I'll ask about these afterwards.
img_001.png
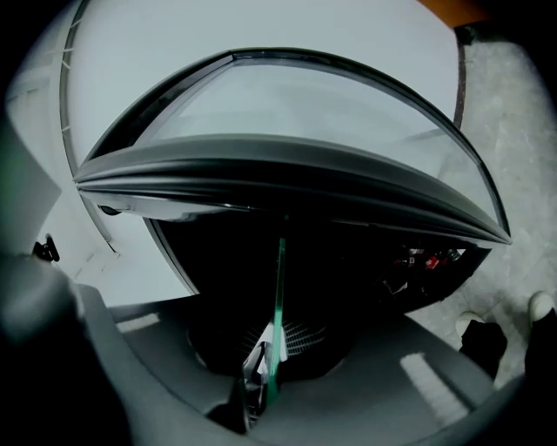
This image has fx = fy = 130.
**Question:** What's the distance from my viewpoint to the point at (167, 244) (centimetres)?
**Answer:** 14.4

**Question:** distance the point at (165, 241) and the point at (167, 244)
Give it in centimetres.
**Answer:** 0.7

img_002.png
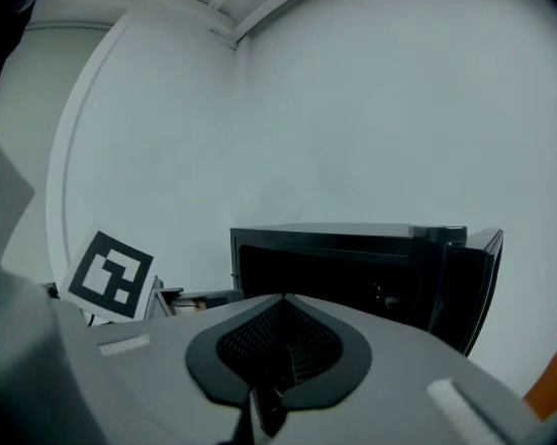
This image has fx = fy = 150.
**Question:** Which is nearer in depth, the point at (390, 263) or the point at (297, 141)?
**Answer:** point at (390, 263)

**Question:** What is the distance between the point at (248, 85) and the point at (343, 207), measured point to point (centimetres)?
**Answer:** 106.9

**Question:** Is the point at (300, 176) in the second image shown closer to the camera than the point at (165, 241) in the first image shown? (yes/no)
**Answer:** No.

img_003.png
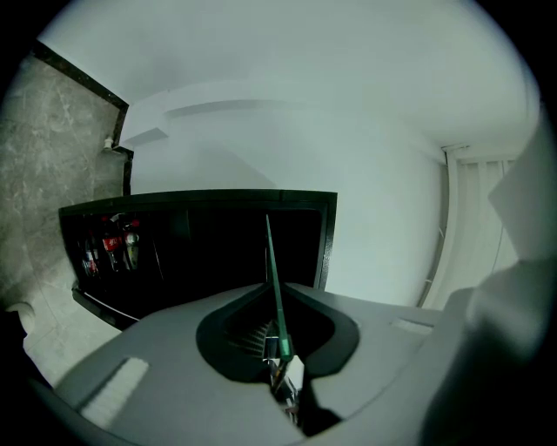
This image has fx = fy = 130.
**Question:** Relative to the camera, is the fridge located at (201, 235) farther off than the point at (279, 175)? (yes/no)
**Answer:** No.

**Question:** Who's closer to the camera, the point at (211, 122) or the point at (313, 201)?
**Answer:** point at (313, 201)

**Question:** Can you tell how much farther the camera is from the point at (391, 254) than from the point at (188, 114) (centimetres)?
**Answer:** 29.6

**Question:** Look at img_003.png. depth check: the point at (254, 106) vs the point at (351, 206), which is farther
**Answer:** point at (351, 206)

